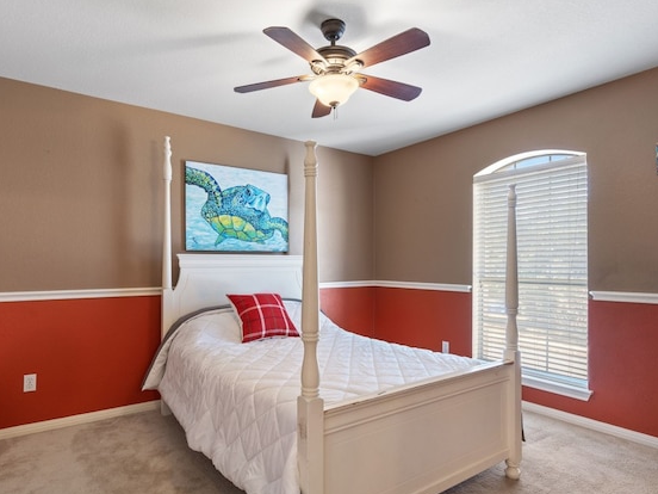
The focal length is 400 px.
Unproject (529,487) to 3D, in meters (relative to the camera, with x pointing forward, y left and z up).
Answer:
(2.10, -1.05, -1.27)

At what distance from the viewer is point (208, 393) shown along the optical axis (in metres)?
2.12

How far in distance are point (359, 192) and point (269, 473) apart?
3481 mm

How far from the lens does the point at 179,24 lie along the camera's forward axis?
2098 mm

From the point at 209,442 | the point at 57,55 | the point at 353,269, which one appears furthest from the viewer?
the point at 353,269

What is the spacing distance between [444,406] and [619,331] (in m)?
1.69

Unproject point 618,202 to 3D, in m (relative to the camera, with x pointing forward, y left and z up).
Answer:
(2.84, -1.97, 0.30)

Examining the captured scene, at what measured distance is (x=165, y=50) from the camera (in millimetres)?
2356

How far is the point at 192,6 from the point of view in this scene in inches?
77.1

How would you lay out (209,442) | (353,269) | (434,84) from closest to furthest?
(209,442), (434,84), (353,269)

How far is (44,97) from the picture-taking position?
2776 millimetres

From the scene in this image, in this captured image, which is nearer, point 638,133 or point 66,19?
point 66,19

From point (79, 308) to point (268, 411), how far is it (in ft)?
6.61

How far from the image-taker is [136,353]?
3.08 metres

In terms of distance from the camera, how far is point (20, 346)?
2.63m

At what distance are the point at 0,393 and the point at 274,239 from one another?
237cm

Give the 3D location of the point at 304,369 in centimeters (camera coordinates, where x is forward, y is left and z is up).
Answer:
(147, 9, -46)

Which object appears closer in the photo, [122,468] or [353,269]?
[122,468]

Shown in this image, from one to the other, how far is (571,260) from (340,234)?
2180 millimetres

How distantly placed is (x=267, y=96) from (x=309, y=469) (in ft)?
8.32

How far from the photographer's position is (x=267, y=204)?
3.79 meters

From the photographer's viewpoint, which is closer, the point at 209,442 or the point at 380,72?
the point at 209,442

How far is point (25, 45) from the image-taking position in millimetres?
2260
